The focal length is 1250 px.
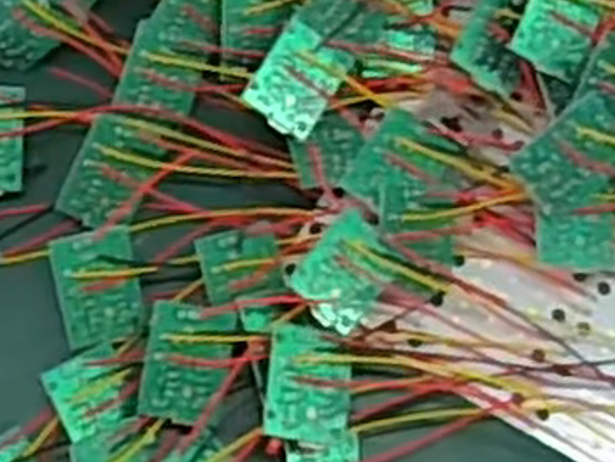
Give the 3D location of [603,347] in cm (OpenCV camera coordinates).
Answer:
(9.6, 3.7, 41.6)

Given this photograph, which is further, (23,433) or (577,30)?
(577,30)

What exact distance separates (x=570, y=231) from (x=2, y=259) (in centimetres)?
18.6

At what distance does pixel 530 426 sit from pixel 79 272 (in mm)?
151

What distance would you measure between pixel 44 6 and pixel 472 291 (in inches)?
6.80

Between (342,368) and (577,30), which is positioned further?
(577,30)

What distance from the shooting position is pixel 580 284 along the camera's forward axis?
42.0 cm

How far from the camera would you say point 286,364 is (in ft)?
1.258

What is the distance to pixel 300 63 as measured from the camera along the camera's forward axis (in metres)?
0.415

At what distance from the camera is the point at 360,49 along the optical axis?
423mm

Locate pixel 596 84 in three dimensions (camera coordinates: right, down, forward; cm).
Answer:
(9.4, -4.8, 41.2)

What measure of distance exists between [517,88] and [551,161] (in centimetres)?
4.1

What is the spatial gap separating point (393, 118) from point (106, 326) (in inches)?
4.70

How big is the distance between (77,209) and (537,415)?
6.37 inches

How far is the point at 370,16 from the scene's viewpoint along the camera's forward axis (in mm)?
423

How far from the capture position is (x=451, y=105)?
1.413 ft

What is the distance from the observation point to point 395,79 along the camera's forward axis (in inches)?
17.17

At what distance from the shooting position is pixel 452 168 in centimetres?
41.8

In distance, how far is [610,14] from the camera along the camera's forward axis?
0.429 metres

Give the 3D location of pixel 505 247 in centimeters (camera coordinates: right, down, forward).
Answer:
(6.6, 0.5, 42.2)
